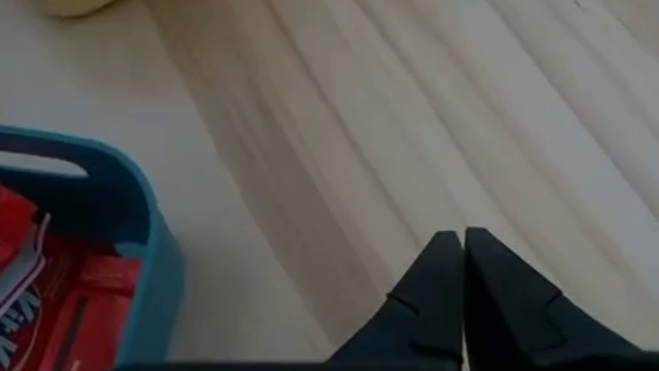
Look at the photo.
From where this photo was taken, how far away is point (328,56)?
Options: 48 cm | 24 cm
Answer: 24 cm
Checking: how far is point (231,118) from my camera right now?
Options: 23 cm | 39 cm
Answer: 23 cm
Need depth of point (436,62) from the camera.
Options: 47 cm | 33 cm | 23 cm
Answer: 23 cm
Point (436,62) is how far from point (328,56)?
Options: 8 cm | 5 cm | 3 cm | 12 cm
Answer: 5 cm
